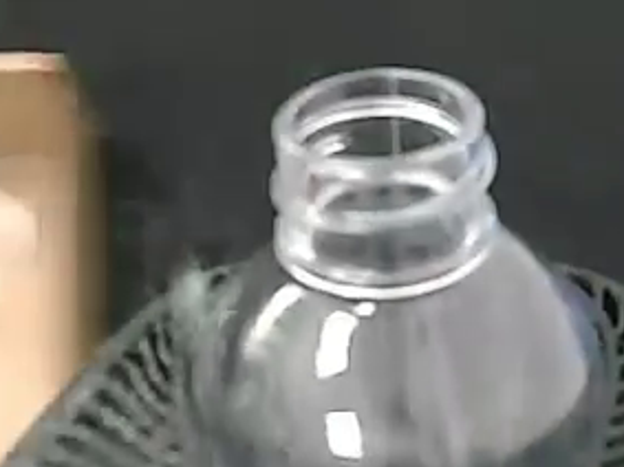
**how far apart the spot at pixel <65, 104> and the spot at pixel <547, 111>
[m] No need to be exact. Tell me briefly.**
Straight line: 0.16 m.

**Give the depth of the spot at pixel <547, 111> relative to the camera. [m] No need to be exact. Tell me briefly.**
The spot at pixel <547, 111> sits about 0.35 m away.

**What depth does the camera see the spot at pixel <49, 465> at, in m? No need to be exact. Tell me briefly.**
The depth is 0.10 m.

